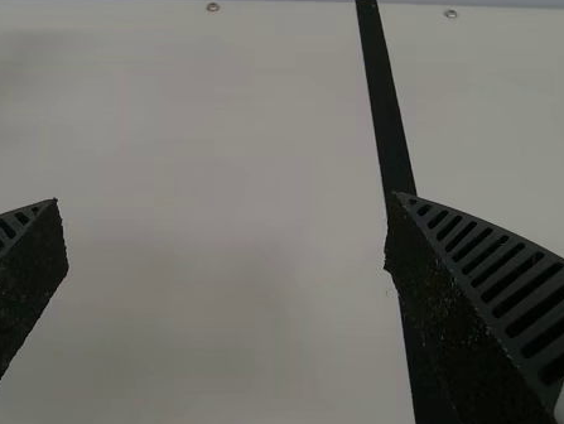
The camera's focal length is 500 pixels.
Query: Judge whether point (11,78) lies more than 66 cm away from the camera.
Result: No
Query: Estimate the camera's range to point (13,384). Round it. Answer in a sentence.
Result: The distance from the camera to point (13,384) comes out to 27 cm.
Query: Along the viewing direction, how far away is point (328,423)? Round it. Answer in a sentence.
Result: Point (328,423) has a depth from the camera of 27 cm.
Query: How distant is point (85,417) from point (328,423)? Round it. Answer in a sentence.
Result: distance from point (328,423) to point (85,417) is roughly 13 cm
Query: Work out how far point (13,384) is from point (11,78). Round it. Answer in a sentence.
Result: The segment joining point (13,384) and point (11,78) has a length of 30 cm.
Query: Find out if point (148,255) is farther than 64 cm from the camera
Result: No
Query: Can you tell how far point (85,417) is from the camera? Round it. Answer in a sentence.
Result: Point (85,417) is at a depth of 26 cm.
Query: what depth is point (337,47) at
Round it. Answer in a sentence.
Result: Judging by eye, point (337,47) is 49 cm from the camera.
